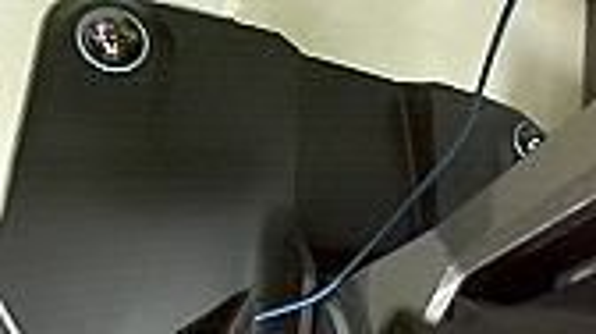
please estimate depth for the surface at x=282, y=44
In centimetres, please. Roughly 33.9 cm.
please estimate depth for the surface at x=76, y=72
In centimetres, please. Roughly 25.9 cm.
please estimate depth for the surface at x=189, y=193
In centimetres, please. Roughly 27.9 cm.
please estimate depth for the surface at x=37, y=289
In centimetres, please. Roughly 22.8 cm.
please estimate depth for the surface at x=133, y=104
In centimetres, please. Roughly 27.3 cm.
